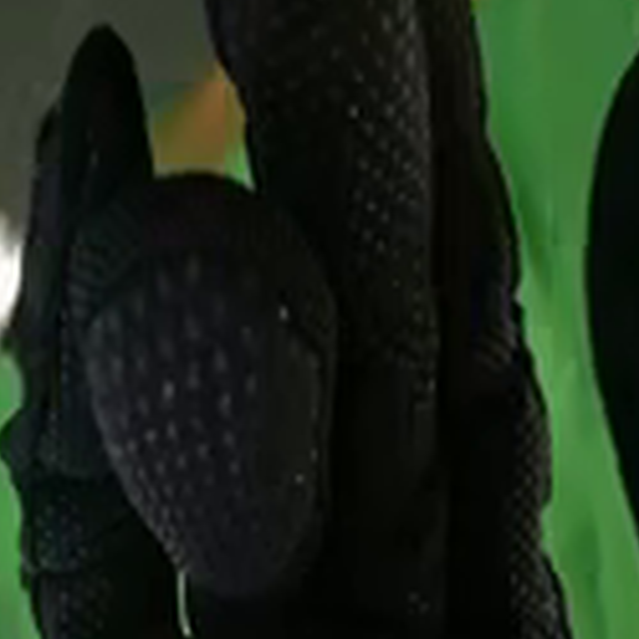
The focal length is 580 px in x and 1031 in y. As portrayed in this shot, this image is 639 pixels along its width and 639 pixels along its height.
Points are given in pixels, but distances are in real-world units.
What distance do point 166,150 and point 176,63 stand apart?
0.069m

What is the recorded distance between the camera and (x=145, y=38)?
0.800 ft

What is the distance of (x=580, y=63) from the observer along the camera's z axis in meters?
1.279

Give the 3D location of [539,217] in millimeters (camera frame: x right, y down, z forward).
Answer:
(471, -124, 1244)

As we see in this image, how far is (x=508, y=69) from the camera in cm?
125.2

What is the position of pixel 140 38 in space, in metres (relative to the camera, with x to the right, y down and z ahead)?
(-0.075, -0.066, 0.241)

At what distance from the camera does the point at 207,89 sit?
0.315 metres

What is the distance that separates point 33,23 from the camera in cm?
19.5

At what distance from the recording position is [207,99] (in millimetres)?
325

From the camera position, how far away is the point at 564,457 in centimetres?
129.2

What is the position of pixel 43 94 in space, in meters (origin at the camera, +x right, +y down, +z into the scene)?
(-0.111, -0.051, 0.230)

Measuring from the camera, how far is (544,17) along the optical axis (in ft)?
4.170

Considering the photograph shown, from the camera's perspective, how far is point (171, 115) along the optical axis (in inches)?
12.25
